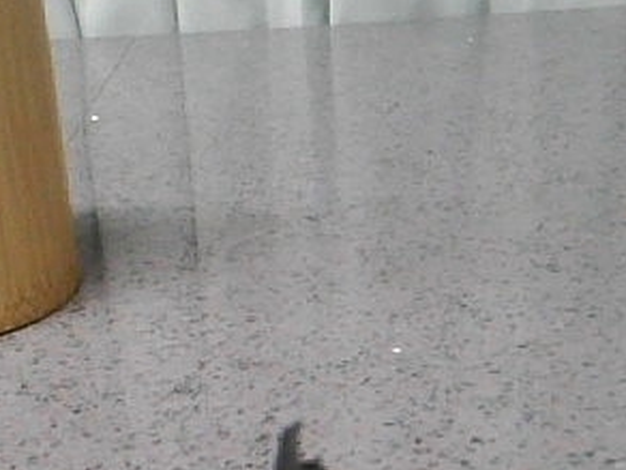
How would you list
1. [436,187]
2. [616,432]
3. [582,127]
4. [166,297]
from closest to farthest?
[616,432], [166,297], [436,187], [582,127]

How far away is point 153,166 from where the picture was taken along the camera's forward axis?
49.6cm

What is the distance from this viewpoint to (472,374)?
1.020ft

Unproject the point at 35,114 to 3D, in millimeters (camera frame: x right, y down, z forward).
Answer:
(-89, -39, 335)

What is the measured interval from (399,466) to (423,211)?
0.173 metres

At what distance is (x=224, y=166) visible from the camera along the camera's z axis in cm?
49.2

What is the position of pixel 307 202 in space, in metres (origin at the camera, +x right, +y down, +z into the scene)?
(-0.002, -0.013, 0.443)

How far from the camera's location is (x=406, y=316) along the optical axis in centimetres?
34.7

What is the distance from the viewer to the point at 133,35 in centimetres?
75.6

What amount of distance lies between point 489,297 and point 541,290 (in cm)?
1.8

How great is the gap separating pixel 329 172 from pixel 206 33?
311mm

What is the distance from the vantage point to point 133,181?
1.571ft

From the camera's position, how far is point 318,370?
0.317 meters

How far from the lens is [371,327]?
340 mm

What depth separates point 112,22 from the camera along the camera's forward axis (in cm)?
75.3

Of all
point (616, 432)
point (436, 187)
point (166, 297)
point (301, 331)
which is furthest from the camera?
point (436, 187)

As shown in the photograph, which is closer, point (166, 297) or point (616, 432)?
point (616, 432)

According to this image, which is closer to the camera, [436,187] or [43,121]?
[43,121]

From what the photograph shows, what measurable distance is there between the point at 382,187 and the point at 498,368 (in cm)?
15.5

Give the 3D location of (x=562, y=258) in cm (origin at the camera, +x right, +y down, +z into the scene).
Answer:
(8.8, 0.8, 38.1)

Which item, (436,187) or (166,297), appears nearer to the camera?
(166,297)

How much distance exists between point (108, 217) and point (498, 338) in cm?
18.4

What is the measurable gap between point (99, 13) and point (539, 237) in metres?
0.451
